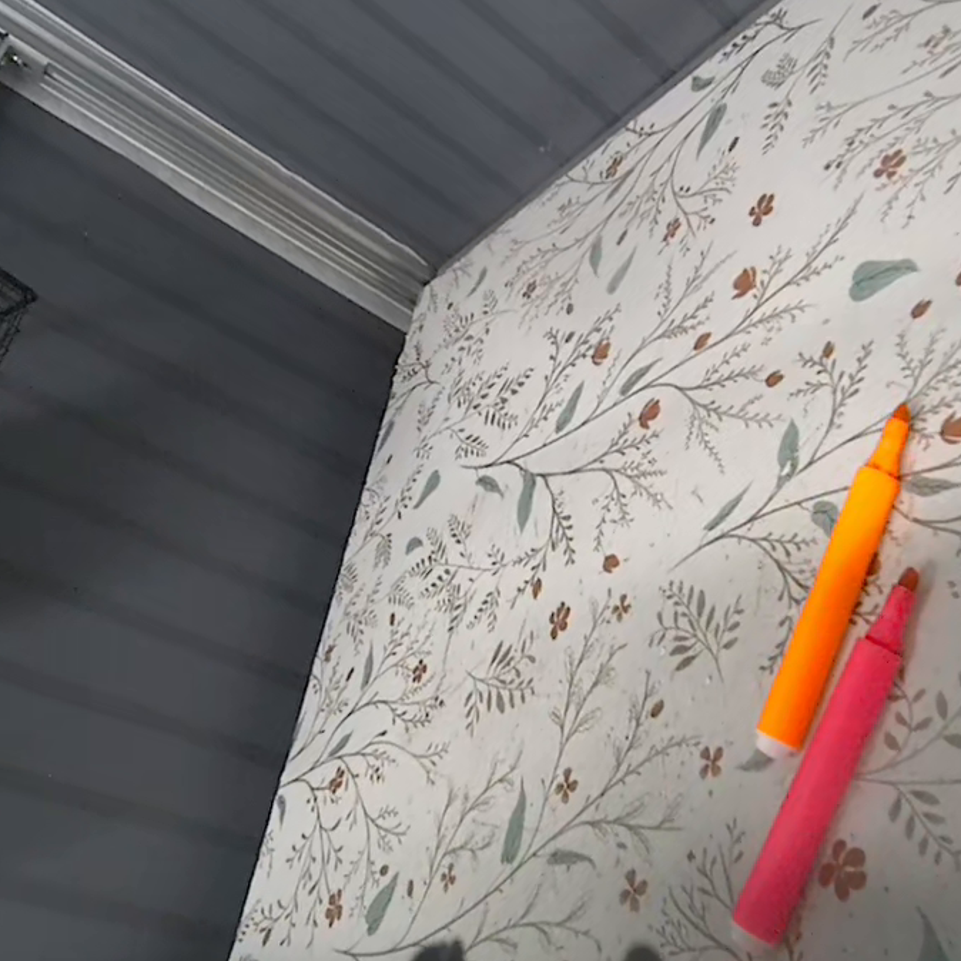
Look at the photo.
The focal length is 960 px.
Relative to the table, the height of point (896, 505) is 0.0 inches.
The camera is 10.3 inches above the table.
